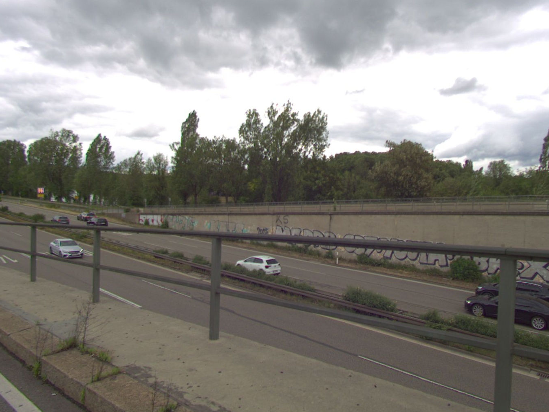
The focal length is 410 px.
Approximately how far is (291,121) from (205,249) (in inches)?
995

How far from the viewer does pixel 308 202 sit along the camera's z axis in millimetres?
54751

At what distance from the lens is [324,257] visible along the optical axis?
1599 inches

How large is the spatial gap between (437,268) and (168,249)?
89.5 ft

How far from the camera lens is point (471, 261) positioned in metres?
31.6

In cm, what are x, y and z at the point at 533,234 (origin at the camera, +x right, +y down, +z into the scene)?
(1855, 196, 2879)

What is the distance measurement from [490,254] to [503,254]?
34.3 inches

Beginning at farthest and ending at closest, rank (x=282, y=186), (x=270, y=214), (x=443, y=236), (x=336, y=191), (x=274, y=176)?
(x=282, y=186)
(x=274, y=176)
(x=336, y=191)
(x=270, y=214)
(x=443, y=236)

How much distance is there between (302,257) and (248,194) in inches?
1492

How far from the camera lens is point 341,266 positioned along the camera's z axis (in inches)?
1461

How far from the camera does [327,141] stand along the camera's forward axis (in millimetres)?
69731

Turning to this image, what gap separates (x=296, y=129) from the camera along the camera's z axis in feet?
203

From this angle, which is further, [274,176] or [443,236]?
[274,176]

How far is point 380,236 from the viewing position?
37.0 meters

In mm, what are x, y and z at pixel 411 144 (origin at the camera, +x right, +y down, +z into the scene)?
(16163, -7036, 47505)

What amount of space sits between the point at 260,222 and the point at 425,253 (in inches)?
785

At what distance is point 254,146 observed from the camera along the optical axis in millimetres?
62790

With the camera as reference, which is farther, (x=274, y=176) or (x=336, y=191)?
(x=274, y=176)

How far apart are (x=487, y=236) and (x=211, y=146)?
44.2 m

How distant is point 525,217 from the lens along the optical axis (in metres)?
29.1

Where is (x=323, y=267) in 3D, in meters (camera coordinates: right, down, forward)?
(4.48, 5.42, 36.96)

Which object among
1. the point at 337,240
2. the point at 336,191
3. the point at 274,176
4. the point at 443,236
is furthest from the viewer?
the point at 274,176

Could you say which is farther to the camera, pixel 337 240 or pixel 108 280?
pixel 337 240
